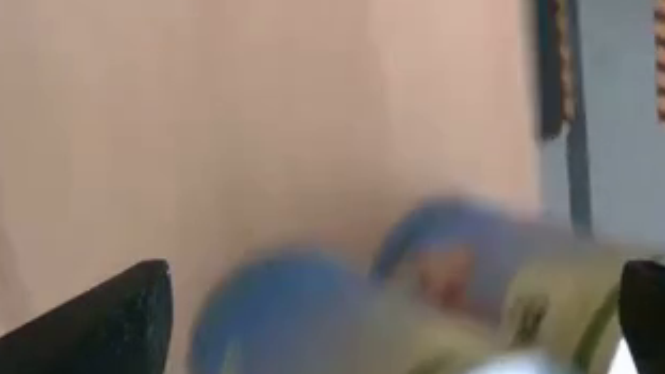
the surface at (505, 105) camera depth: 0.266 metres
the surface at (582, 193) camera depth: 1.660 metres
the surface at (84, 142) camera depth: 0.190 metres
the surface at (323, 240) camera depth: 0.234 metres
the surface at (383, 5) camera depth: 0.230 metres
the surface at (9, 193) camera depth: 0.183 metres
